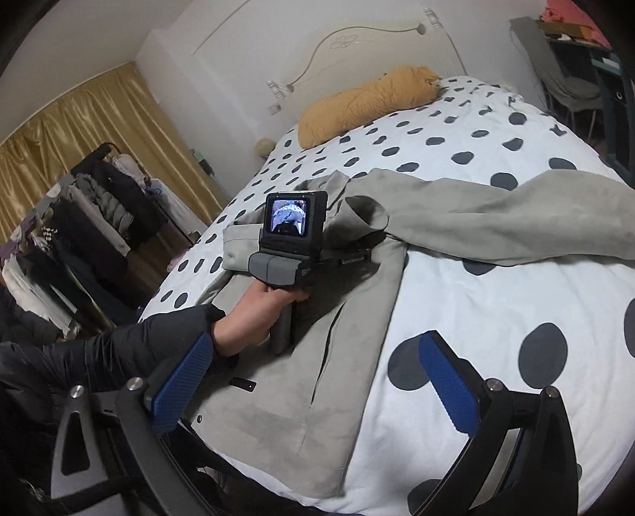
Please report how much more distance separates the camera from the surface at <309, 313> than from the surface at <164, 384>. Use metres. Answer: Approx. 0.275 m
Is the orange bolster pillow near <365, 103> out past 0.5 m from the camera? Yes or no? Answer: Yes
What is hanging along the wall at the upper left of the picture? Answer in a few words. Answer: A shiny gold curtain
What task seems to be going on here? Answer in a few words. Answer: Handling a coat laid on a bed
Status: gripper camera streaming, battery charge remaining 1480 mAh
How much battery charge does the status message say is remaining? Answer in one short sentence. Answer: The remaining battery charge is 1480 mAh.
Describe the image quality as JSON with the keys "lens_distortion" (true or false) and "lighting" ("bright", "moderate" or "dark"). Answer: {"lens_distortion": true, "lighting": "moderate"}
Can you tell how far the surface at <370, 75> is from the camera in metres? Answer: Approx. 1.337 m
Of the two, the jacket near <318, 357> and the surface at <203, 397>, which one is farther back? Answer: The surface at <203, 397>
